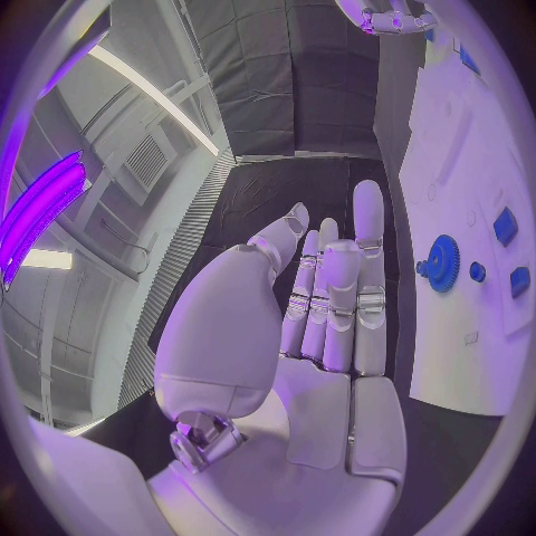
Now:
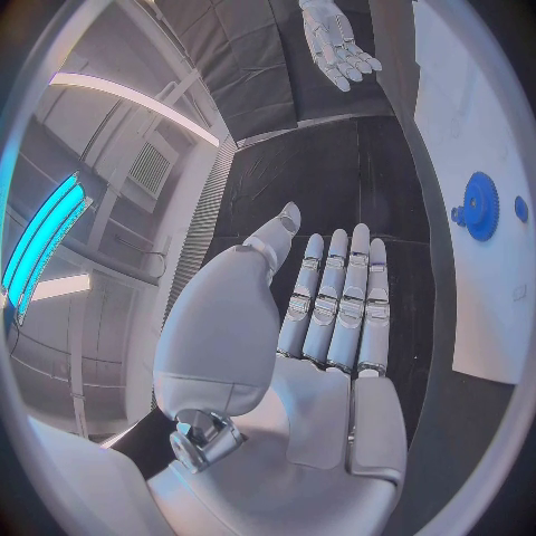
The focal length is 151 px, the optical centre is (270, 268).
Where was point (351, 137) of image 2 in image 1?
[342, 176]
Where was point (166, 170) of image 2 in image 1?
[163, 166]
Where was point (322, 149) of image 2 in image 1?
[314, 181]
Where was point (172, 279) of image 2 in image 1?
[153, 278]
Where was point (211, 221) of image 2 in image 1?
[200, 228]
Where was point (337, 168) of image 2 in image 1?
[326, 202]
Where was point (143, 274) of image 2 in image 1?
[124, 265]
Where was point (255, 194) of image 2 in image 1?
[246, 212]
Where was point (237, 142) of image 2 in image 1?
[235, 157]
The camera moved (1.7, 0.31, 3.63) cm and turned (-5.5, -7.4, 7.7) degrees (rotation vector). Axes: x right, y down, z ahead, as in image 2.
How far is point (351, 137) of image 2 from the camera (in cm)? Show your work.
Match in image 1: (342, 176)
Lens distortion: too large to triangulate
Estimated depth ≈ 78.3 cm
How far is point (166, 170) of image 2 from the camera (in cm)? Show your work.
Match in image 1: (163, 166)
Lens distortion: too large to triangulate
Estimated depth ≈ 149.6 cm
